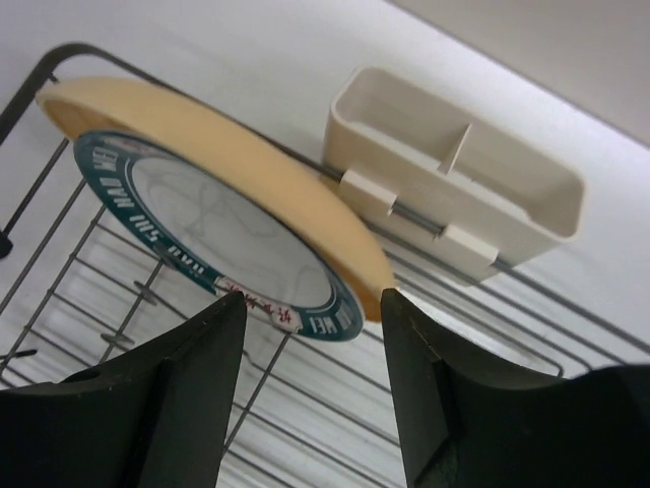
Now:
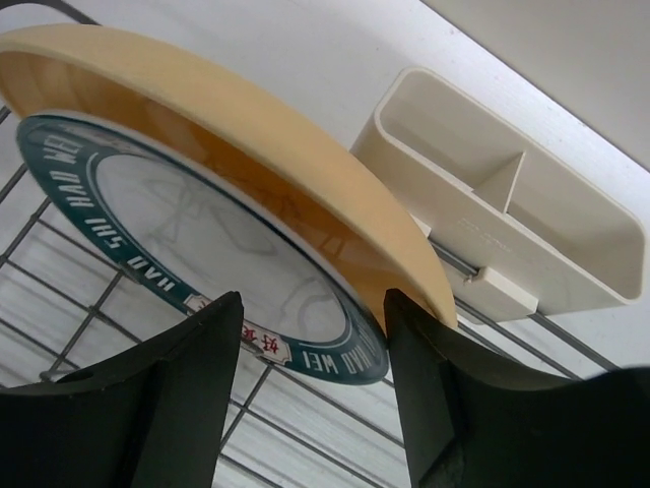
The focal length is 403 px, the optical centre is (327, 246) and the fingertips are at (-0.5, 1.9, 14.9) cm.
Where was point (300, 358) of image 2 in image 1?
[308, 324]
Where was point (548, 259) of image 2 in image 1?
[499, 215]
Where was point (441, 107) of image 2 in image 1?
[396, 94]
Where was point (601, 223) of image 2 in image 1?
[546, 176]
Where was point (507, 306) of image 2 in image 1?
[472, 259]
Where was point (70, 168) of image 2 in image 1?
[113, 174]
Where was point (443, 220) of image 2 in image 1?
[407, 189]
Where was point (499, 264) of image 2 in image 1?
[459, 222]
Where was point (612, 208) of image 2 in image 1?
[553, 165]
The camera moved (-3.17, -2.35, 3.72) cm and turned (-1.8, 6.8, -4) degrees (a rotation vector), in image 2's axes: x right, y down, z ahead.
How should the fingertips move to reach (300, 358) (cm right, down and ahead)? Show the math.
Match in image 1: (308, 324)
Lens distortion: small
Without the rotation = (308, 324) rotated by (1.8, -6.8, 4) degrees = (255, 309)
Shift in y = 309 - 358 = -49 px
Pixels from centre = 309 - 246 = 63 px
Depth = (focal length · move down - pixels from centre · move ahead) / shift = (403 · (-2.35) - 63 · 3.72) / (-49) = (-947.05 - 234.36) / (-49) = -1181.41 / (-49) = 24.1 cm
Right of the camera = (x - centre x) · depth / focal length = (300 - 327) · 24.1 / 403 = -1.6 cm
Down from the camera = (y - centre y) · depth / focal length = (358 - 246) · 24.1 / 403 = 6.7 cm
From the fingertips = (right, down, depth) - fingertips = (-1.6, 6.7, 24.1) - (-0.5, 1.9, 14.9) = (-1.1, 4.8, 9.2) cm
Between the fingers? no
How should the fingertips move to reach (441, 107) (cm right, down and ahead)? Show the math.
Match in image 1: (396, 94)
Lens distortion: small
Without the rotation = (396, 94) rotated by (1.8, -6.8, 4) degrees = (359, 85)
Shift in x = 359 - 441 = -82 px
Pixels from centre = 359 - 327 = 32 px
Depth = (focal length · move right - pixels from centre · move ahead) / shift = (403 · (-3.17) - 32 · 3.72) / (-82) = (-1277.51 - 119.04) / (-82) = -1396.55 / (-82) = 17.0 cm
Right of the camera = (x - centre x) · depth / focal length = (441 - 327) · 17.0 / 403 = 4.8 cm
Down from the camera = (y - centre y) · depth / focal length = (107 - 246) · 17.0 / 403 = -5.9 cm
From the fingertips = (right, down, depth) - fingertips = (4.8, -5.9, 17.0) - (-0.5, 1.9, 14.9) = (5.3, -7.8, 2.1) cm
Between the fingers? no
